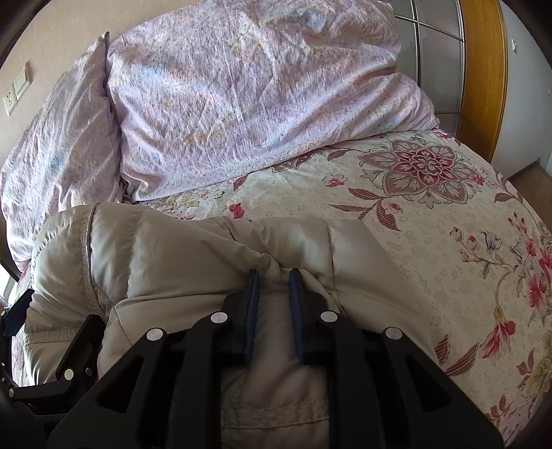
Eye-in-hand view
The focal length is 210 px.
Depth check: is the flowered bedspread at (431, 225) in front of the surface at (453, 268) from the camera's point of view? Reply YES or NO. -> NO
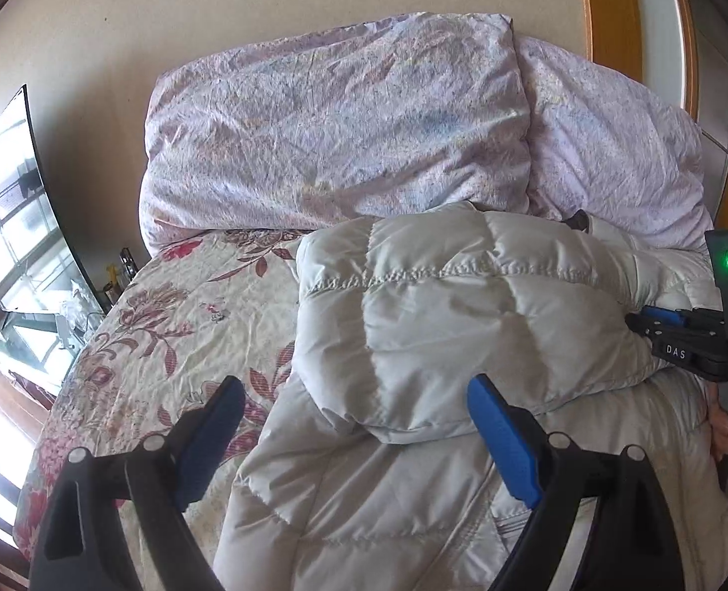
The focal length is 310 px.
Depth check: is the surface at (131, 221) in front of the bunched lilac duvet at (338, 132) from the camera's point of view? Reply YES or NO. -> NO
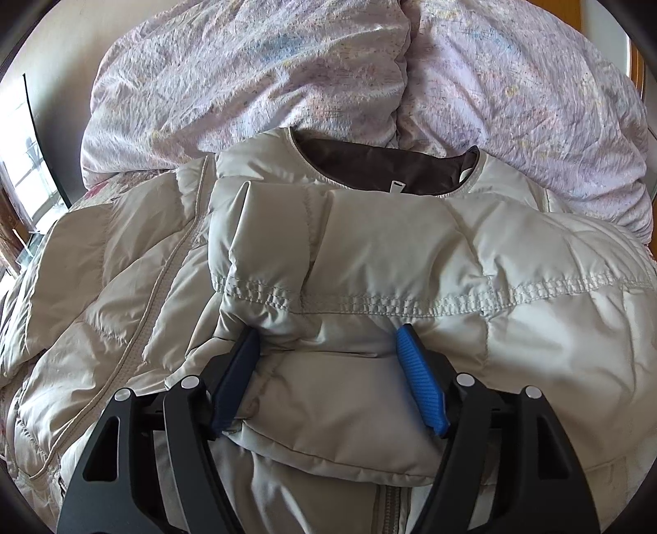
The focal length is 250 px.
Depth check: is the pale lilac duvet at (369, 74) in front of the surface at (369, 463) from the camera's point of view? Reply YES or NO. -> NO
